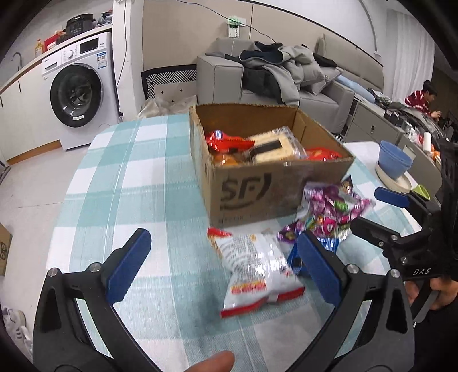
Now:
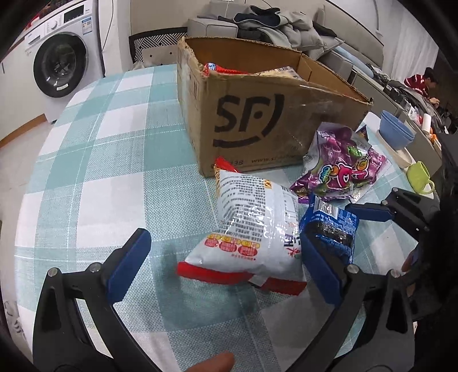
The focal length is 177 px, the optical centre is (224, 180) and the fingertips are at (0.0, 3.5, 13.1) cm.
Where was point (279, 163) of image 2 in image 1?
[273, 215]
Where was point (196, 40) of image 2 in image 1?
[205, 107]
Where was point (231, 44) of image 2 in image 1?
[235, 109]
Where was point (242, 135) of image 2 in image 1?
[241, 201]
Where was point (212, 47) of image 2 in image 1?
[219, 114]
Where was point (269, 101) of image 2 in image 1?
[260, 178]
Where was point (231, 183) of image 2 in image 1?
[229, 246]
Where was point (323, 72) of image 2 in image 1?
[315, 128]
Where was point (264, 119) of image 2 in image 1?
[257, 190]
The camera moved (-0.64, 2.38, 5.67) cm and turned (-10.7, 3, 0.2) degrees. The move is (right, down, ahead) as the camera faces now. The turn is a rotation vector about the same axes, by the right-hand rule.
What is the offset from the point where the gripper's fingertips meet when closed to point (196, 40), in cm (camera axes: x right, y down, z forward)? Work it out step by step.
In image 1: (205, 107)
Lens distortion: too large to triangulate
Depth ~ 17.9 cm
Right of the camera ~ -3.6 cm
Down from the camera ~ -18.6 cm
From the fingertips = (right, down, depth) - fingertips = (-3.6, -18.6, 17.9) - (0.0, 3.5, 13.1) = (-3.6, -22.1, 4.8) cm
Between the fingers? no
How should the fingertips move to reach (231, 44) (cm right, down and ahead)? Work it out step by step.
In image 1: (235, 109)
Lens distortion: too large to triangulate
Depth ~ 19.5 cm
Right of the camera ~ 1.1 cm
Down from the camera ~ -19.0 cm
From the fingertips = (right, down, depth) - fingertips = (1.1, -19.0, 19.5) - (0.0, 3.5, 13.1) = (1.1, -22.5, 6.4) cm
Between the fingers? no
